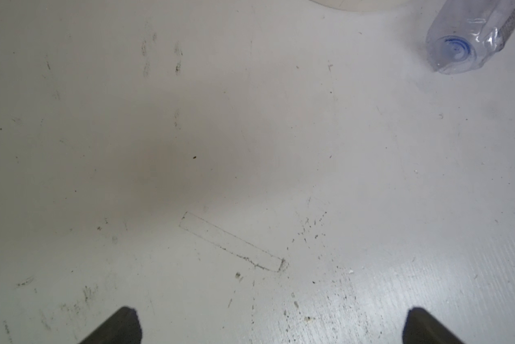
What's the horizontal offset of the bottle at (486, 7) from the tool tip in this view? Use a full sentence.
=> To be in line with the bottle at (486, 7), the fingertips should slide 15.8 centimetres right.
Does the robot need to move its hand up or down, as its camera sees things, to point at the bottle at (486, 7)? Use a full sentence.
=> Per the wrist feed, pointing the jaws at the bottle at (486, 7) needs a move up.
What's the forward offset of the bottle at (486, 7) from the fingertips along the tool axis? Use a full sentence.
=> Along the gripper's pointing direction, the bottle at (486, 7) lies ahead of the fingertips by 16.7 centimetres.
